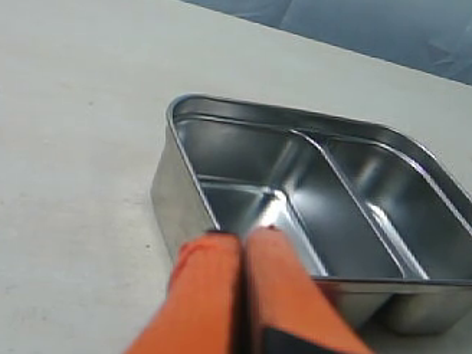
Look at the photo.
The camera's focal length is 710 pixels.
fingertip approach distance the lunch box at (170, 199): 27 centimetres
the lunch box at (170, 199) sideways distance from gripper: left 4 centimetres
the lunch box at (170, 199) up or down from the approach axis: down
